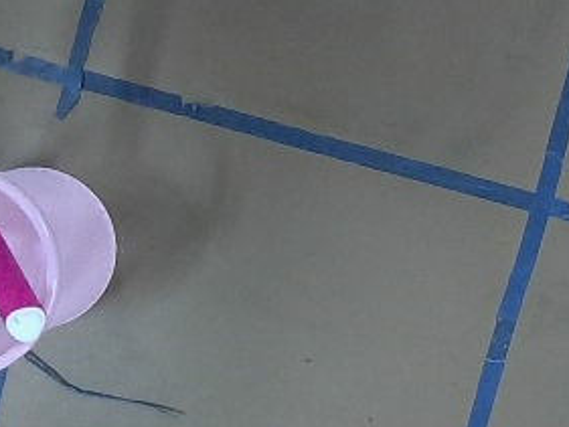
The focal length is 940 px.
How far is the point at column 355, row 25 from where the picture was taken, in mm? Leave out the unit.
473
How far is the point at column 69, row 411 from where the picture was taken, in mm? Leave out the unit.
505
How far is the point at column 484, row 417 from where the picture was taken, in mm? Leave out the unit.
482
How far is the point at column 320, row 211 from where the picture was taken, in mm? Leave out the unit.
483
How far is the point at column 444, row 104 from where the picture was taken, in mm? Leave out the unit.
471
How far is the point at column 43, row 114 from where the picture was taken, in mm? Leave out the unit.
494
